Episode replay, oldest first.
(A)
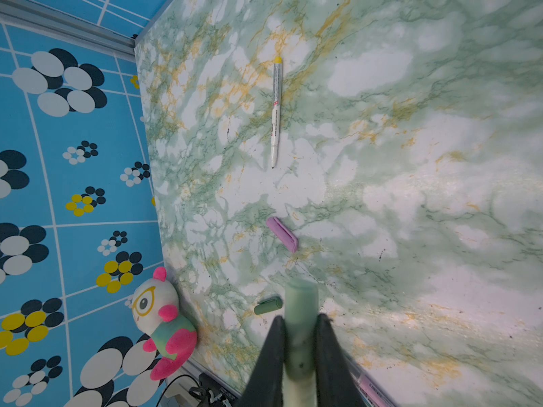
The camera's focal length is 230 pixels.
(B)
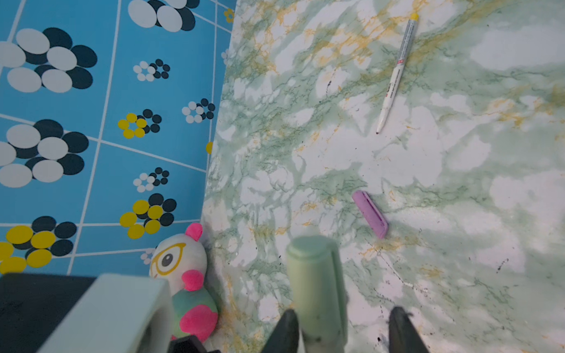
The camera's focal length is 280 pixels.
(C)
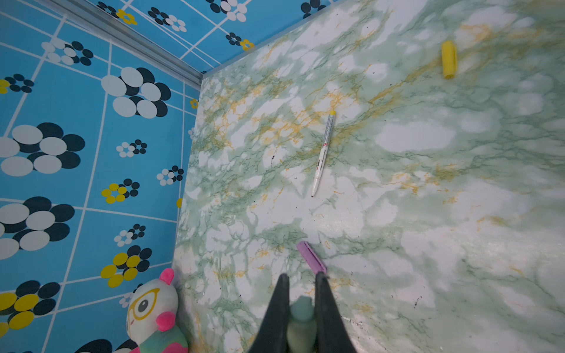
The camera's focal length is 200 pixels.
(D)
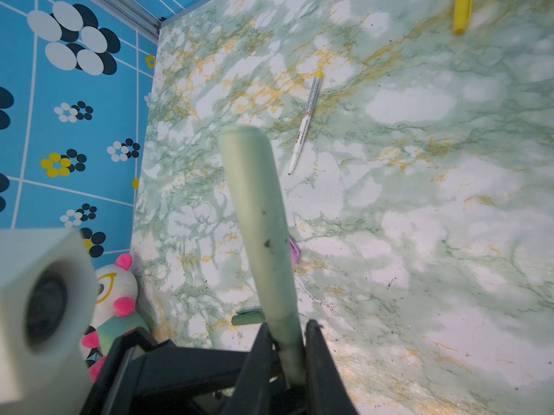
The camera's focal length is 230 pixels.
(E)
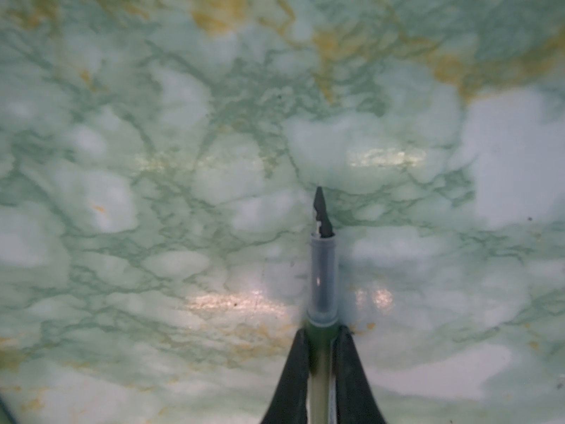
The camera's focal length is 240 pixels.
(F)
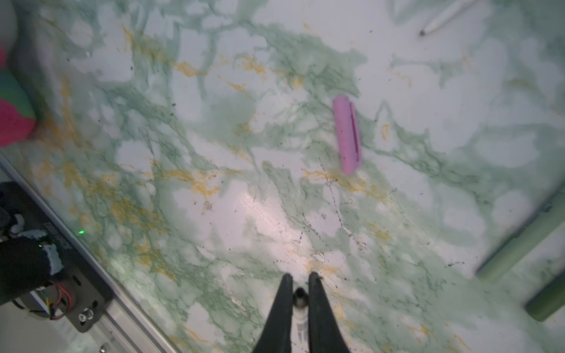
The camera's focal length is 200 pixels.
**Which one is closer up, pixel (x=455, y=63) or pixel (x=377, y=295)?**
pixel (x=455, y=63)

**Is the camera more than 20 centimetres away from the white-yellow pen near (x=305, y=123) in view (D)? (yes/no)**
yes

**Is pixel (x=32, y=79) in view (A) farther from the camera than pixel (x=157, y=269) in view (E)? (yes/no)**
yes

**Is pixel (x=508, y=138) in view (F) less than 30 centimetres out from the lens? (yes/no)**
yes

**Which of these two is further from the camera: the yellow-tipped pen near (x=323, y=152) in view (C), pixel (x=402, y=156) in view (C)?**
the yellow-tipped pen near (x=323, y=152) in view (C)

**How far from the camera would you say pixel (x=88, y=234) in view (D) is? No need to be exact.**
55 centimetres

